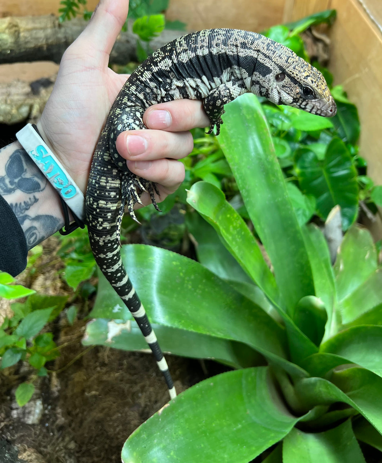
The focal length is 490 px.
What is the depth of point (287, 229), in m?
0.33
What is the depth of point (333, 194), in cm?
44.7
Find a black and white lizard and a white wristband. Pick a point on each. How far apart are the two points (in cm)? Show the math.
Black and white lizard: at (185, 79), depth ≈ 30.2 cm
White wristband: at (53, 170), depth ≈ 29.8 cm
Offset across the image ≈ 9.8 cm
Depth offset = 30.2 − 29.8 = 0.4 cm
Distance = √(offset across the image² + depth offset²) = √(9.8² + 0.4²) = 9.8 cm
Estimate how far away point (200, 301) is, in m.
0.32
